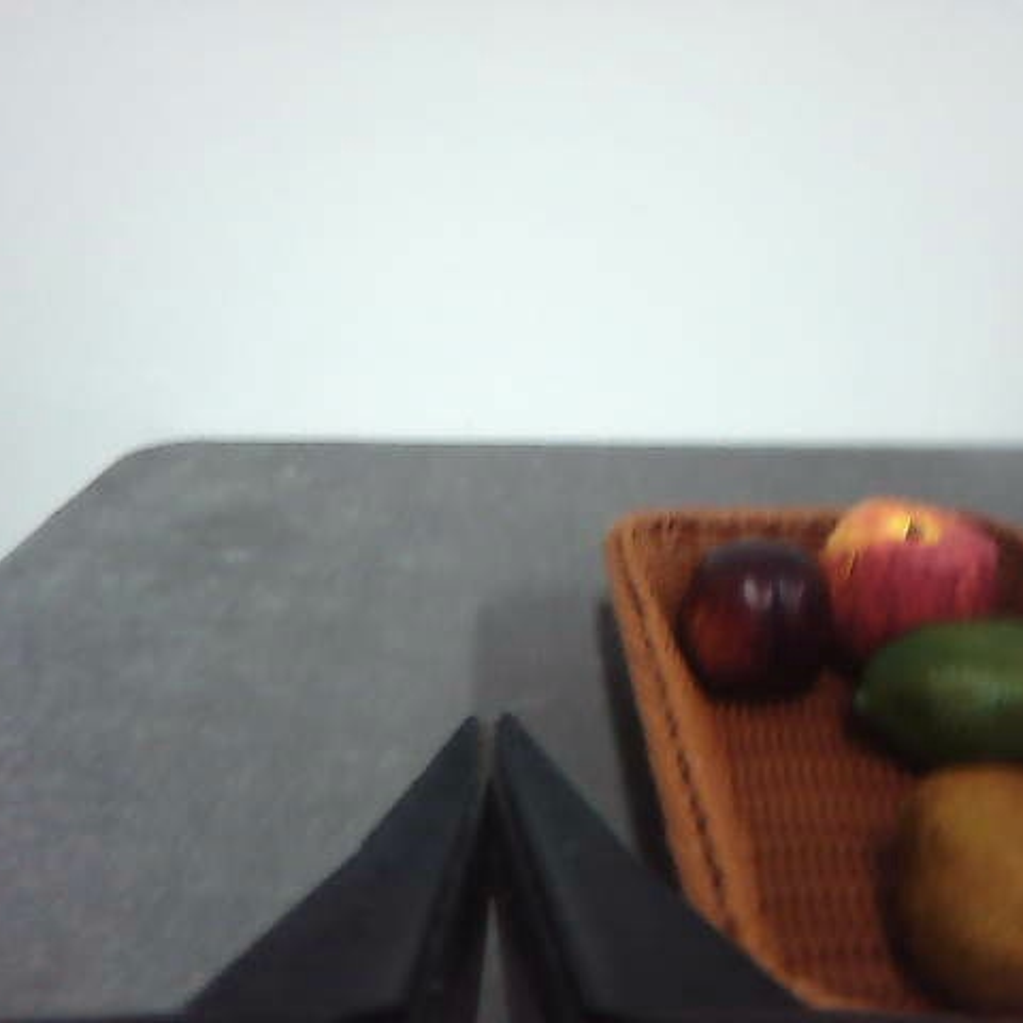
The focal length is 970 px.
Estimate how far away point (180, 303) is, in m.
0.71
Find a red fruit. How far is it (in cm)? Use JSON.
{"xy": [908, 567], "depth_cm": 38.6}
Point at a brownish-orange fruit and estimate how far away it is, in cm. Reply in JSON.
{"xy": [1009, 887], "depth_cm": 25.4}
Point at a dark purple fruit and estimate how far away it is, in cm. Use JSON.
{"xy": [753, 614], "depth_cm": 38.2}
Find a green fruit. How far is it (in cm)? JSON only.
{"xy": [979, 687], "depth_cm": 33.9}
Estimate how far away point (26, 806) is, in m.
0.36
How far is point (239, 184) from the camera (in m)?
0.68
